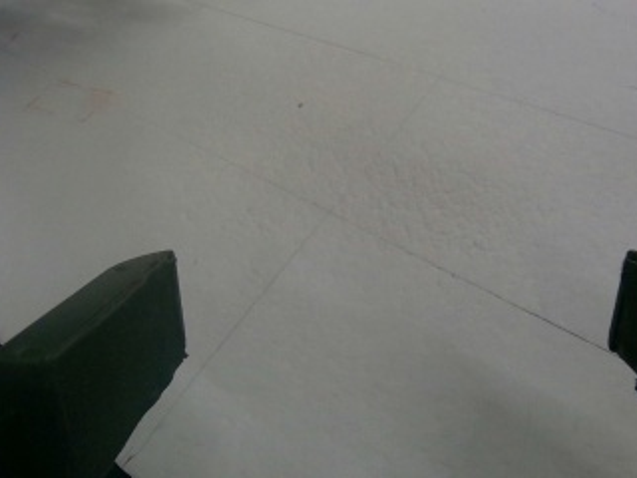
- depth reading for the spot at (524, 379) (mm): 128
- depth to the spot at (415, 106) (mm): 199
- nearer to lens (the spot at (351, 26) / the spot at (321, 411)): spot at (321, 411)
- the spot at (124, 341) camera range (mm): 71
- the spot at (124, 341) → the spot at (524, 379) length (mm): 114
